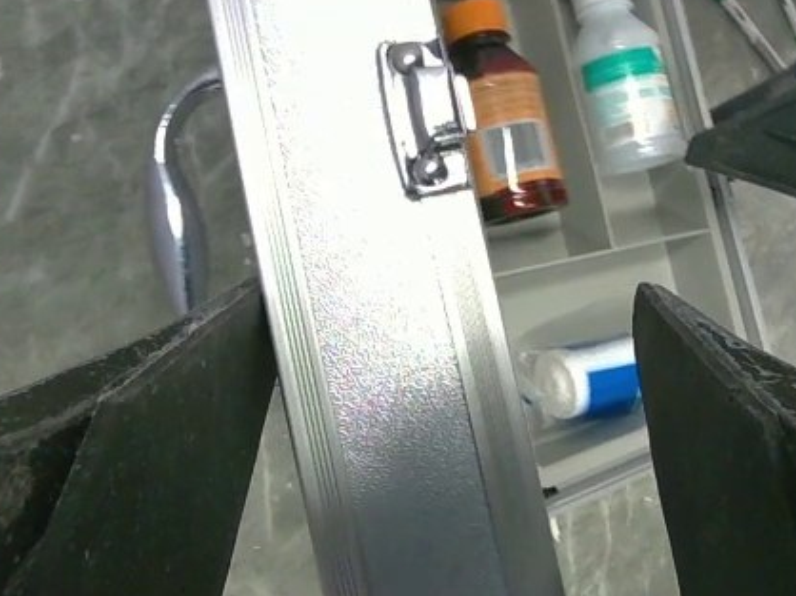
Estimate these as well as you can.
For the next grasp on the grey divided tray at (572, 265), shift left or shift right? right
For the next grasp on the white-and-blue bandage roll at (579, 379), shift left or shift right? right
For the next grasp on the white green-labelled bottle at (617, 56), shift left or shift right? right
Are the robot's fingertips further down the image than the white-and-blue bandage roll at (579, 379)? no
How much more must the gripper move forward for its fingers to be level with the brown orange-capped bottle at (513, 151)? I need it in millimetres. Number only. 140
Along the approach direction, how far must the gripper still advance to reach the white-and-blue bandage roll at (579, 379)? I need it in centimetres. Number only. 7.0
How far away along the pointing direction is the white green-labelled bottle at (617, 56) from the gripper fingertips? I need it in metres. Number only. 0.207
